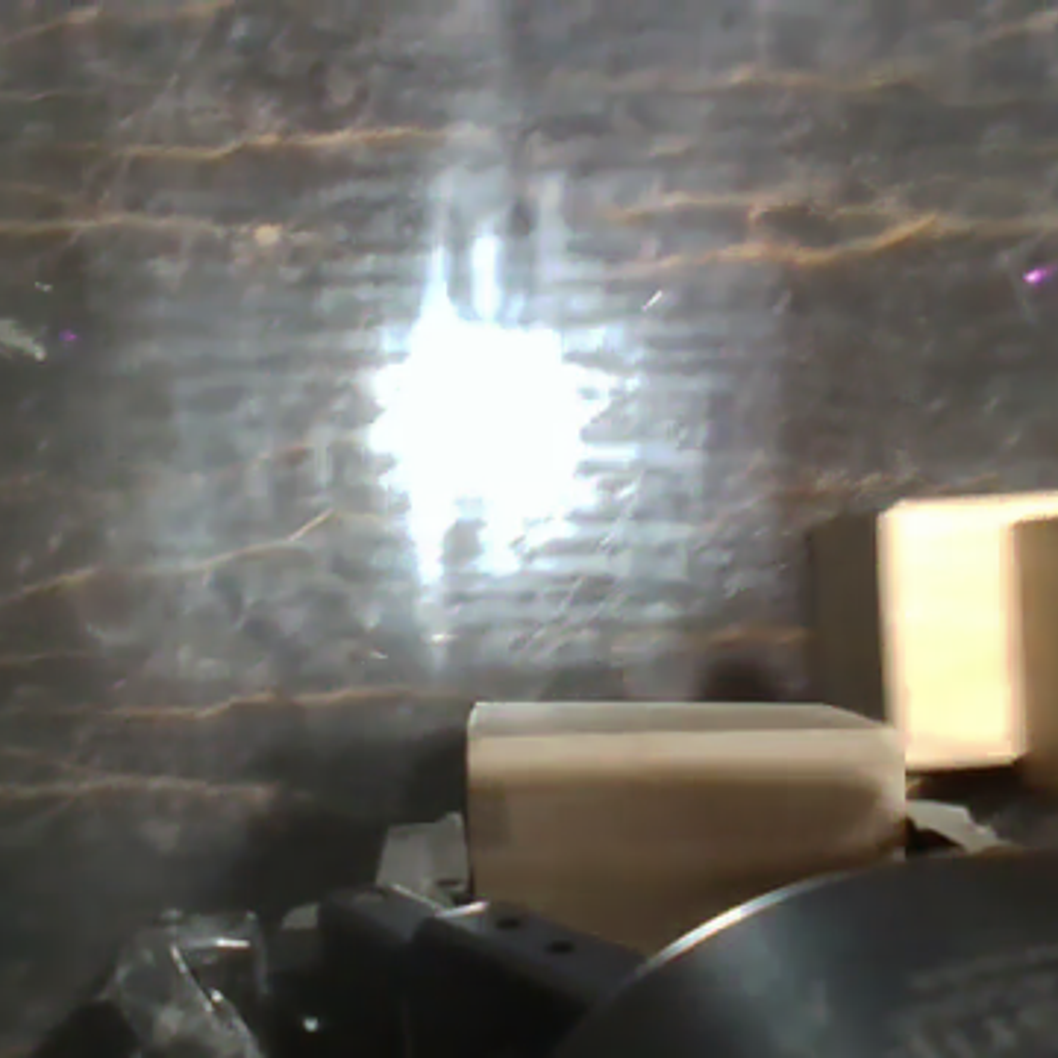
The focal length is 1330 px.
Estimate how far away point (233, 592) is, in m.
0.353
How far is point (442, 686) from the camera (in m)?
0.354
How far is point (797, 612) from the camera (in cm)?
35.5
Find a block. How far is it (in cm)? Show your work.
Location: (912, 562)
Endpoints: (974, 496), (991, 766)
Apparent size = √((991 − 974)² + (766 − 496)²) = 271 px
True size ≈ 6.0 cm
Depth = focal length × true size / apparent size = 1330 × 6.0 / 271 = 29.4 cm
